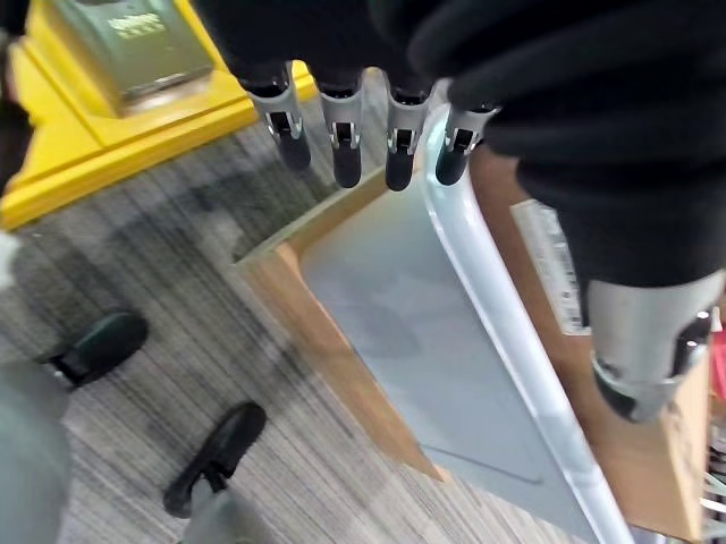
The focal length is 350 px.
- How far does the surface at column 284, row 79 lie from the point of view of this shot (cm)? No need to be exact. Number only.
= 10
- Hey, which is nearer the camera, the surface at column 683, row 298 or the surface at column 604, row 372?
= surface at column 683, row 298
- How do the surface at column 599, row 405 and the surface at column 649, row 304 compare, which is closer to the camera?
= surface at column 649, row 304
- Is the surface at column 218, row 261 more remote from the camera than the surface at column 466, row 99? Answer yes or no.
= yes
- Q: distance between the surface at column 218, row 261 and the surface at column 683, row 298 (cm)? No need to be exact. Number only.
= 60
